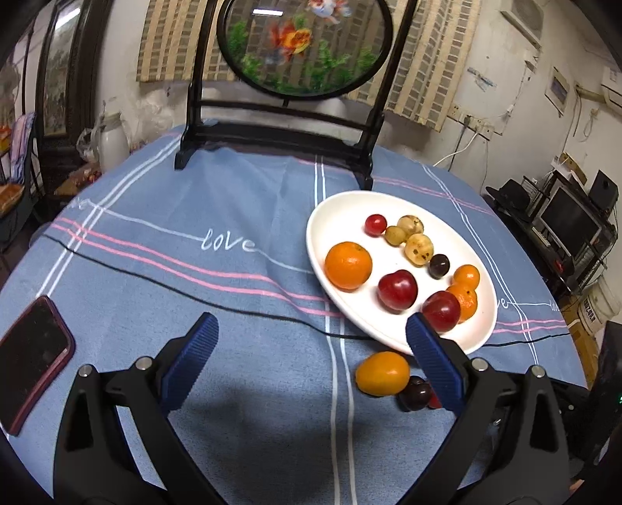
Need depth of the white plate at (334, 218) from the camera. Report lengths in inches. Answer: ~11.5 in
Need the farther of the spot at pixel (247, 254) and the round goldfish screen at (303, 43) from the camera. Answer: the round goldfish screen at (303, 43)
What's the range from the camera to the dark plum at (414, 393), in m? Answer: ~0.144 m
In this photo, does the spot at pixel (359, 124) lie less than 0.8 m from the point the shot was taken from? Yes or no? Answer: yes
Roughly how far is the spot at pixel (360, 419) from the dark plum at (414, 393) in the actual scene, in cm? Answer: ~4.6 cm
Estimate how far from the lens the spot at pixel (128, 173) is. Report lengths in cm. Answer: ~28.1 cm
